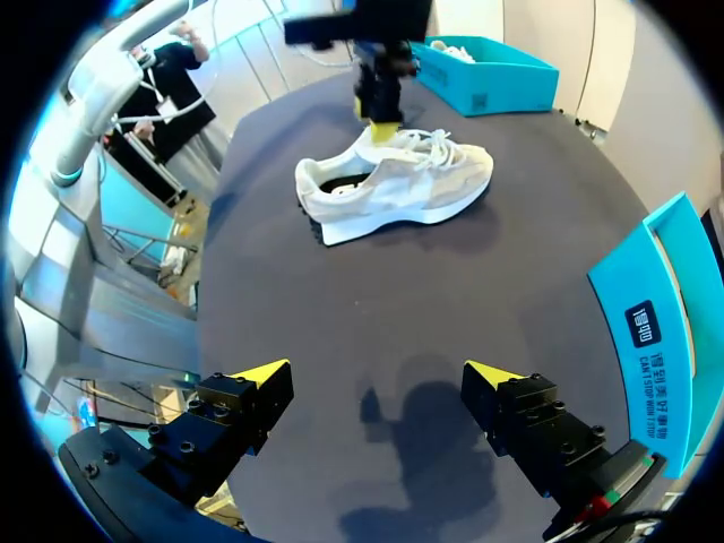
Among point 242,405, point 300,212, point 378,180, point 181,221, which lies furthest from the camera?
point 181,221

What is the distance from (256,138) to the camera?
0.565m

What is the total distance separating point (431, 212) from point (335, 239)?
0.140m

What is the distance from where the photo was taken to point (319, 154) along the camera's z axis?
44.7 centimetres

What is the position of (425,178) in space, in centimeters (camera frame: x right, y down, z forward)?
(6.0, -12.6, 27.6)

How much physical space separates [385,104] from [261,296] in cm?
31.3

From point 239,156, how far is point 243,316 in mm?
502

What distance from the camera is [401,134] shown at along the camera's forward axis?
0.278 metres

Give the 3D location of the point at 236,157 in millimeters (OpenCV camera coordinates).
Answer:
(-413, -354, 544)

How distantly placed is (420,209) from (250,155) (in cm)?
52.3

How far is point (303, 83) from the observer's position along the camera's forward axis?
1.397m

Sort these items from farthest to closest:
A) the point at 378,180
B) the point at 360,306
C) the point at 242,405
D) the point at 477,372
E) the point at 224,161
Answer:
the point at 224,161, the point at 360,306, the point at 378,180, the point at 477,372, the point at 242,405

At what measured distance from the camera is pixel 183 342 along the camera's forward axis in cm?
53.2

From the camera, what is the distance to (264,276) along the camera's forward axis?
1.160ft

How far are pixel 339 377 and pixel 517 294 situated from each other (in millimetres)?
247

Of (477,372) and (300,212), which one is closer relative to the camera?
(477,372)

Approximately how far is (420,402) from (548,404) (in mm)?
208

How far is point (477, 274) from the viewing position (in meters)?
0.289

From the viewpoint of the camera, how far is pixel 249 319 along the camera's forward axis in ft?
1.081

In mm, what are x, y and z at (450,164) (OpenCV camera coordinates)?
(95, -148, 275)

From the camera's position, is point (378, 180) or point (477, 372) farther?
point (378, 180)

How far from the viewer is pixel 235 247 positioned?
0.395 metres

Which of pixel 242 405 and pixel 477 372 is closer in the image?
pixel 242 405
